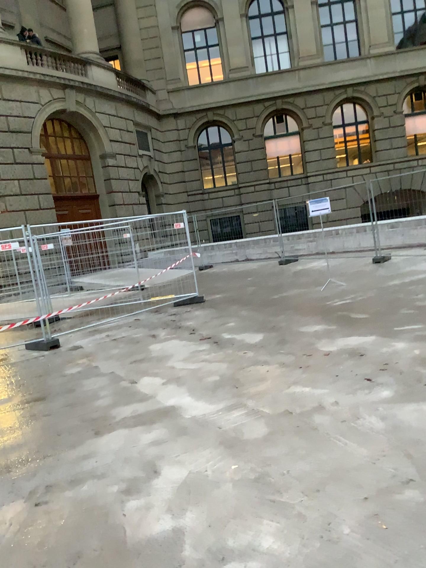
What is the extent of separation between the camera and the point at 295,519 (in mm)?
2225

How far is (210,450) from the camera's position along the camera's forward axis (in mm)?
3082

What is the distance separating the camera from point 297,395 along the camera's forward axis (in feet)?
12.6

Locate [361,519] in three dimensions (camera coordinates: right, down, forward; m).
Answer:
(0.68, 1.10, 2.15)

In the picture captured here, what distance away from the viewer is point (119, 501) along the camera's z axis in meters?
2.61

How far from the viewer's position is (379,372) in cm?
400

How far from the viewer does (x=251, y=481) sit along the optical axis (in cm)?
263

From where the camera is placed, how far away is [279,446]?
3.00 metres

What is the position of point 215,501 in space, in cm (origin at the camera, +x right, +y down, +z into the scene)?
(2, 118, 248)

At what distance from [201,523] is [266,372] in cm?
231

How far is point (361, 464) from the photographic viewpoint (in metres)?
2.62

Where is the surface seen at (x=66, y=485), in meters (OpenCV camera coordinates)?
(-0.90, 1.28, 2.90)

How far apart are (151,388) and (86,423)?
2.75ft

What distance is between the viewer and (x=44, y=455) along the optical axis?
11.2 feet
